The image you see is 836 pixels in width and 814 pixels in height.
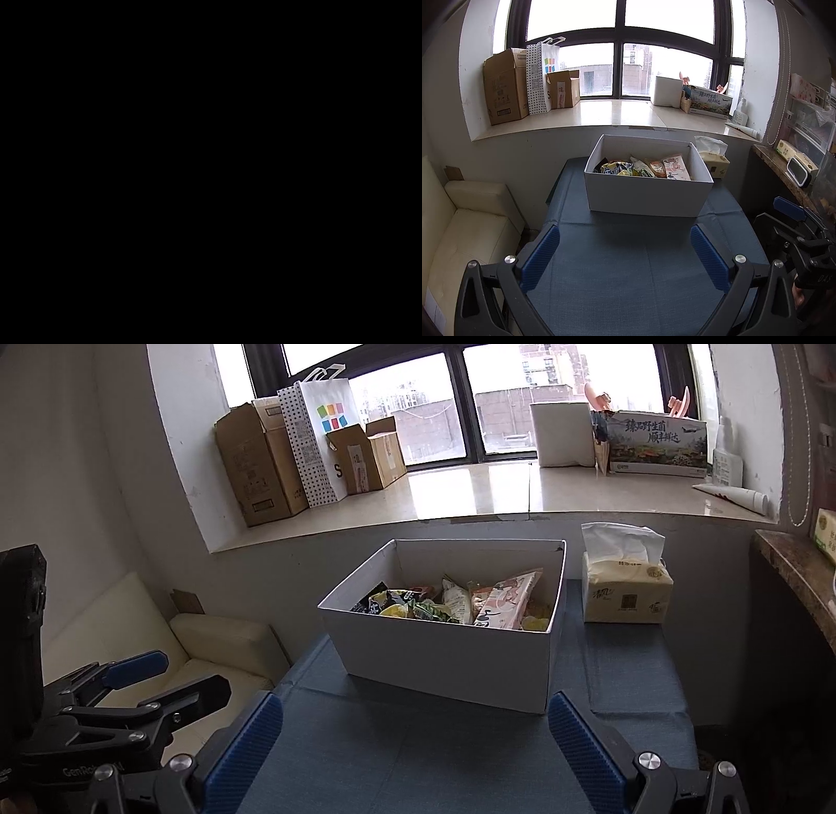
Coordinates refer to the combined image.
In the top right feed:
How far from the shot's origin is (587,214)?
1.268 feet

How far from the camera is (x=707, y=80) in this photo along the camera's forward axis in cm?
90.8

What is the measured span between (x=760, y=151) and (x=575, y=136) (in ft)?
2.634

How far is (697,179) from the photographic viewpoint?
407 mm

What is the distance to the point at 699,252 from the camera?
93 millimetres

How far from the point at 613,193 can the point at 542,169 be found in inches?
17.15

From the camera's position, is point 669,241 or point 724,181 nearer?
point 669,241

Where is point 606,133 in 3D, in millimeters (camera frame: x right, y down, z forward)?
(-72, -163, 549)

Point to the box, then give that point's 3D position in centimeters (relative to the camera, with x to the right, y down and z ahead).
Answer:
(647, 196), at (4.6, 3.8, 35.0)

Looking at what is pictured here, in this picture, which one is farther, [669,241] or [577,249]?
[669,241]

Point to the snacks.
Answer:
(642, 168)

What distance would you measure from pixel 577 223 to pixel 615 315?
23.1cm

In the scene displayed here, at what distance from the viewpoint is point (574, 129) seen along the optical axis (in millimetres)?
528

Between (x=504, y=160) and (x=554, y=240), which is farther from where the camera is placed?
(x=504, y=160)

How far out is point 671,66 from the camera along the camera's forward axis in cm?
86.4

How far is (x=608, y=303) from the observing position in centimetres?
22.1

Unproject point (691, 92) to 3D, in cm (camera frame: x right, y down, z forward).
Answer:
(35.2, -47.1, 72.2)

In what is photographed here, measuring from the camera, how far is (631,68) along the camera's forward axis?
865mm

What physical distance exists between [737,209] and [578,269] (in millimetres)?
471
